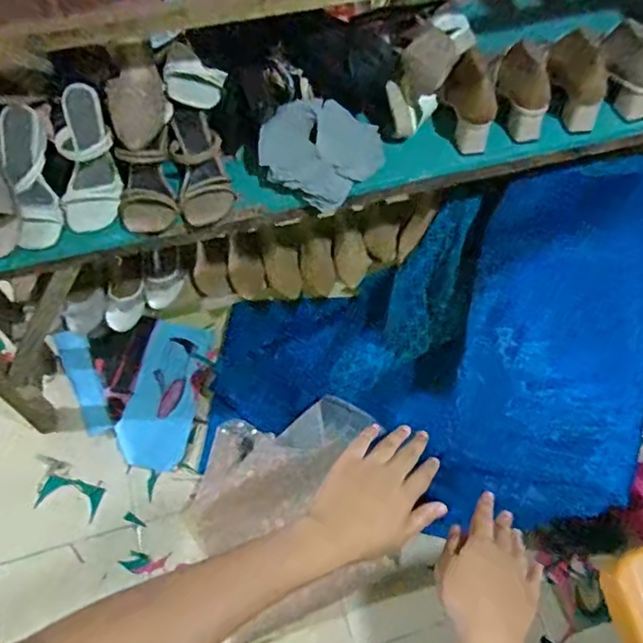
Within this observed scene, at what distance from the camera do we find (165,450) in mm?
1318

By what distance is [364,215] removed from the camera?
4.245 ft

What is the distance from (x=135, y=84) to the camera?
2.935ft

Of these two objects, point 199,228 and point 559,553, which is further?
point 559,553

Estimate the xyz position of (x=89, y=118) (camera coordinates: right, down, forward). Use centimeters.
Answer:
(-35.6, -30.8, 92.4)

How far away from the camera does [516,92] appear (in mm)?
952

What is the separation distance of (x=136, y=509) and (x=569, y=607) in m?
0.971

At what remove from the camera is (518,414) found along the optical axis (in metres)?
0.878

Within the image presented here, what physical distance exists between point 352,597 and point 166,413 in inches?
23.70

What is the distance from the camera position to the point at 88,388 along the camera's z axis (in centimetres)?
140.3

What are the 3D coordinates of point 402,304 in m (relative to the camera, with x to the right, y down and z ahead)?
(0.192, -0.034, 1.301)

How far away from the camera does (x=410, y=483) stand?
467mm

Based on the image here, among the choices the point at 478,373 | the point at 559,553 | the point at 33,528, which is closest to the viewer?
the point at 478,373

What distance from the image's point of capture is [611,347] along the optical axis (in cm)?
83.6

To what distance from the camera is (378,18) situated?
3.178ft

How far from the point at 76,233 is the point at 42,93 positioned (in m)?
0.247

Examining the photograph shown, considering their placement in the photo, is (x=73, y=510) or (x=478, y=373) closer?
(x=478, y=373)

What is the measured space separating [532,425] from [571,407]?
0.074 metres

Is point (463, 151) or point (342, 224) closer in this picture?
point (463, 151)

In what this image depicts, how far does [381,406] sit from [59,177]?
0.785 m

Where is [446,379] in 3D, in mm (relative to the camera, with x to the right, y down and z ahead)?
(274, 130, 1203)

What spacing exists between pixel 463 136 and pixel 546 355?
1.280 feet

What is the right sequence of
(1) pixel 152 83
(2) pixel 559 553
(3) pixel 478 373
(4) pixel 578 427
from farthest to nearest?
1. (2) pixel 559 553
2. (3) pixel 478 373
3. (1) pixel 152 83
4. (4) pixel 578 427
